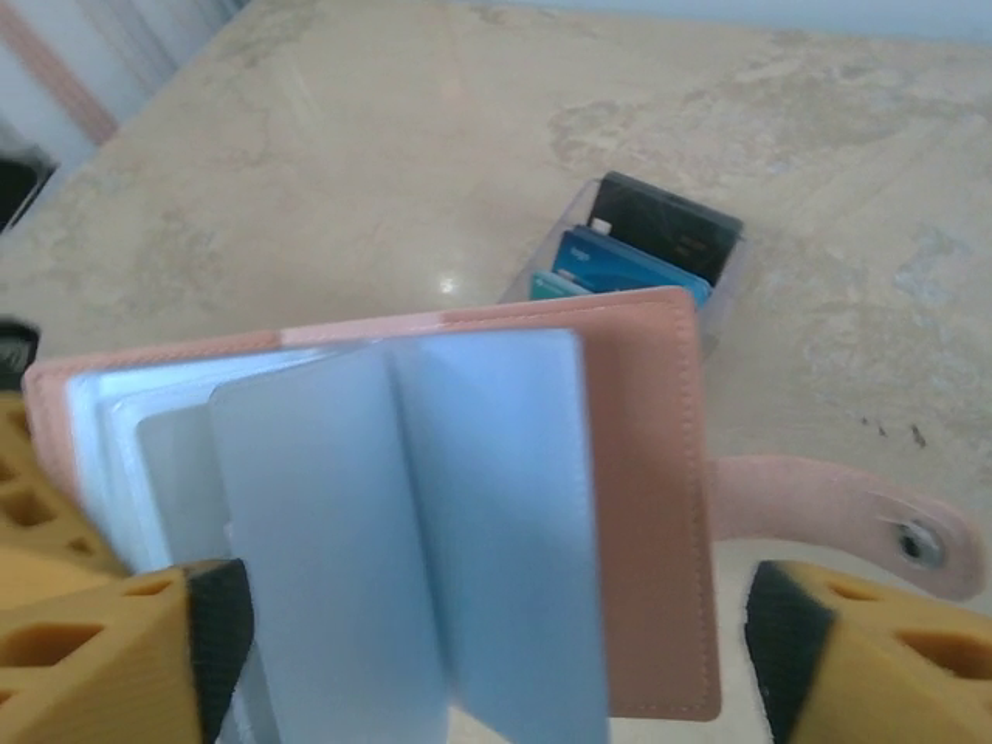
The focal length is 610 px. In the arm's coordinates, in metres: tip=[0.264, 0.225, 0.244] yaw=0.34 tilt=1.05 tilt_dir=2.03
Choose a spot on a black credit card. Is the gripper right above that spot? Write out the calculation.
Black credit card: at (648, 217)
Spot straight below the gripper: (595, 700)
Gap right in the image ≈ 0.053 m
Gap up in the image ≈ 0.233 m
Image right, in the arm's axes = (cos(yaw), sin(yaw)) = (cos(0.34), sin(0.34)) = (0.943, 0.333)
Image up, in the arm's axes = (-sin(yaw), cos(yaw)) = (-0.333, 0.943)
Move = gap right × image right + gap up × image up = 0.053 × (0.943, 0.333) + 0.233 × (-0.333, 0.943) = (-0.028, 0.237) m
Goal = tip + move = (0.264, 0.225) + (-0.028, 0.237) = (0.236, 0.462) m
Length of the move = √((-0.028)² + 0.237²) = 0.239 m
Lined up (within 0.02 m)? 0.239 ≥ 0.02, so no
